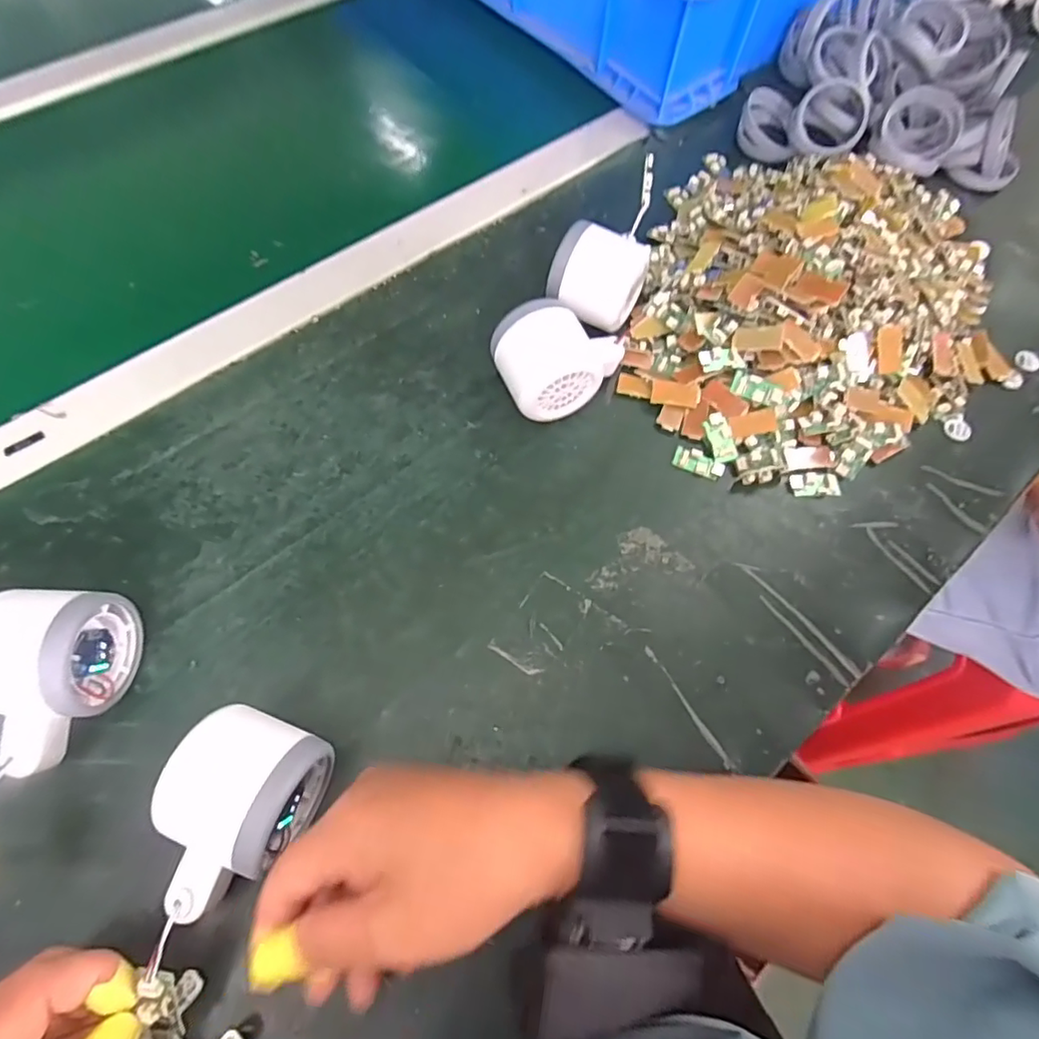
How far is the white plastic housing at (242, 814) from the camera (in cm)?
25.8
